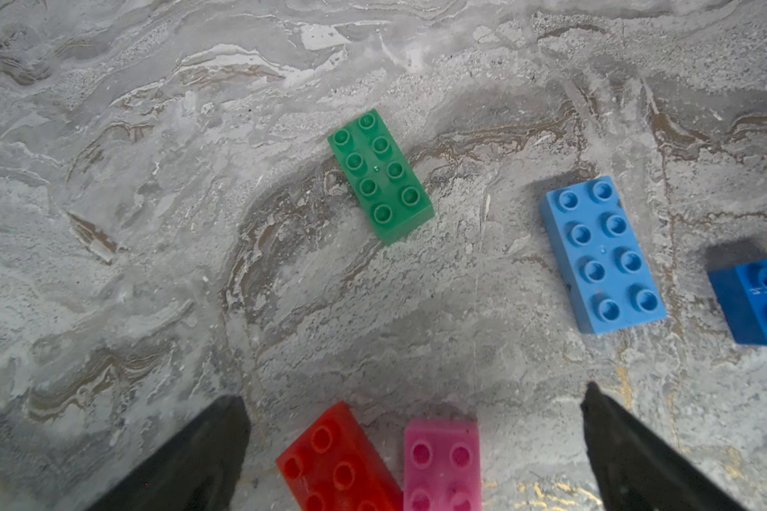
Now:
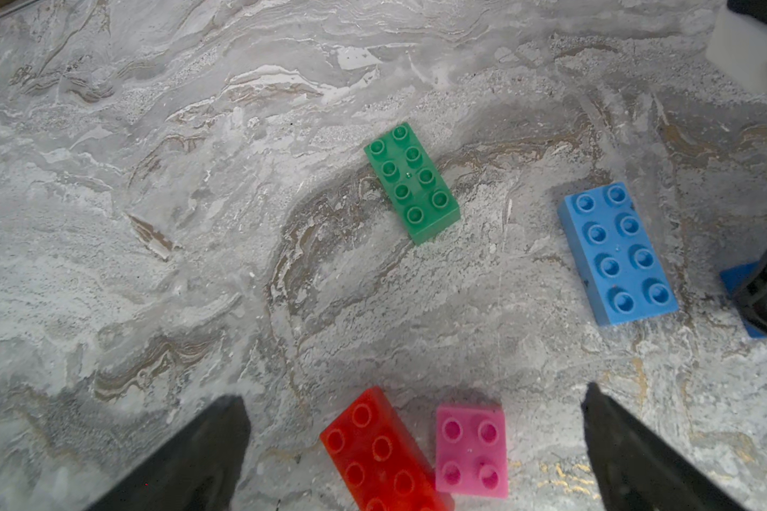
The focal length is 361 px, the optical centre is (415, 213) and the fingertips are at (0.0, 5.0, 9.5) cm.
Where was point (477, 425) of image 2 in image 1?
[449, 448]
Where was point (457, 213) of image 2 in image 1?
[430, 211]
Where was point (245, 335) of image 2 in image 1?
[197, 347]
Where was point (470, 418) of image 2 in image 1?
[441, 439]
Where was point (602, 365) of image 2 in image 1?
[585, 375]
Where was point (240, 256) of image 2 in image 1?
[192, 259]
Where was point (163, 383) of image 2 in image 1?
[105, 401]
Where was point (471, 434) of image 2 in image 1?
[442, 457]
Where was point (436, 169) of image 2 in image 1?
[407, 161]
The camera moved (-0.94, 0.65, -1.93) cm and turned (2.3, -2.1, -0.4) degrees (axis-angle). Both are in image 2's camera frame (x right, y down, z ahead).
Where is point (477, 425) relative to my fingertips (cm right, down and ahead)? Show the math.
In image 1: (449, 448)
Lens distortion: small
With the camera's turn undone = (449, 448) rotated by (-2.3, 2.1, 0.4) degrees = (462, 471)
Disparity in y = 471 - 425 = 46 px
Pixels from centre = 471 - 213 = 258 px
Depth = (focal length · move down - pixels from centre · move ahead) / disparity = (361 · 0.65 - 258 · (-1.93)) / 46 = (234.65 - (-497.94)) / 46 = 732.59 / 46 = 15.9 cm
Right of the camera ≈ 2.8 cm
Down from the camera ≈ 8.8 cm
From the fingertips = (right, down, depth) - fingertips = (2.8, 8.8, 15.9) - (0.0, 5.0, 9.5) = (2.8, 3.8, 6.4) cm
Is that point where the fingertips would close? no
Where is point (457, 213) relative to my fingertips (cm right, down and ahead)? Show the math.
In image 1: (430, 211)
Lens distortion: small
With the camera's turn undone = (430, 211) rotated by (-2.3, 2.1, 0.4) degrees = (443, 226)
Disparity in x = 443 - 457 = -14 px
Pixels from centre = 443 - 415 = 28 px
Depth = (focal length · move right - pixels from centre · move ahead) / disparity = (361 · (-0.94) - 28 · (-1.93)) / (-14) = (-339.34 - (-54.04)) / (-14) = -285.3 / (-14) = 20.4 cm
Right of the camera = (x - centre x) · depth / focal length = (457 - 415) · 20.4 / 361 = 2.4 cm
Down from the camera = (y - centre y) · depth / focal length = (213 - 213) · 20.4 / 361 = 0.0 cm
From the fingertips = (right, down, depth) - fingertips = (2.4, 0.0, 20.4) - (0.0, 5.0, 9.5) = (2.4, -5.0, 10.9) cm
Is that point where the fingertips would close? no
